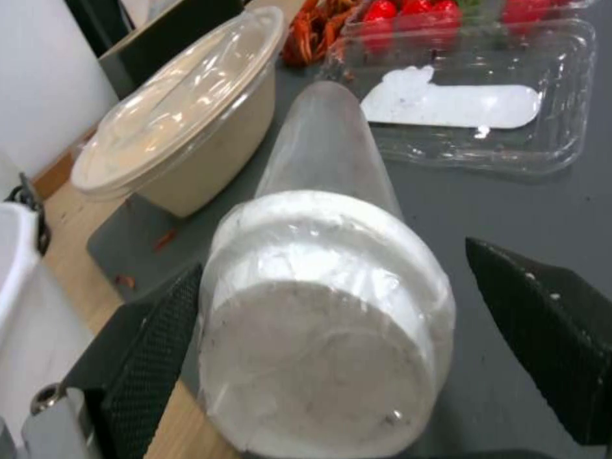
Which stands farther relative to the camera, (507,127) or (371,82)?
(371,82)

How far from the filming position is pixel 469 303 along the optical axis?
0.517 ft

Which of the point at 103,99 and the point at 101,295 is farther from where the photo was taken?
the point at 103,99

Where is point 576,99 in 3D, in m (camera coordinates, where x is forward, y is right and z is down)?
(0.199, 0.173, -0.062)

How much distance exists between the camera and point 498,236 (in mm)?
172

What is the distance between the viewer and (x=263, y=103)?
275 mm

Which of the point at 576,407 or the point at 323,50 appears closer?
the point at 576,407

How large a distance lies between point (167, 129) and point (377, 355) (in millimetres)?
238

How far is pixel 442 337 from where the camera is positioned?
9.1cm

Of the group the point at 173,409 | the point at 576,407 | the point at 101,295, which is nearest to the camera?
the point at 576,407

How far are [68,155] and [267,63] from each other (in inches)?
14.75

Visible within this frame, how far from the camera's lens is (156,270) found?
263 millimetres

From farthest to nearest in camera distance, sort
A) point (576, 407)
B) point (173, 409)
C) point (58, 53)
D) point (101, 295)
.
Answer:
point (58, 53) > point (101, 295) > point (173, 409) > point (576, 407)

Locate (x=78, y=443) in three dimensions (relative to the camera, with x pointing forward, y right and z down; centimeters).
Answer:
(6.1, -4.5, 3.2)

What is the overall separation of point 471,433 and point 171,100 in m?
0.291

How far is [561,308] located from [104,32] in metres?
0.795

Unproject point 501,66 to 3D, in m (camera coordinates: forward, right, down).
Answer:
(0.237, 0.148, -0.093)

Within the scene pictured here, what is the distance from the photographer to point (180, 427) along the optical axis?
179 mm

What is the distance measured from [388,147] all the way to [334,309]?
0.173m

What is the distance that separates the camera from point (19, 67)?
0.401m

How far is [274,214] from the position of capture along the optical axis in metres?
0.087

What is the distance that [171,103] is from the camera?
0.285m

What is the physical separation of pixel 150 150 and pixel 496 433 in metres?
0.233
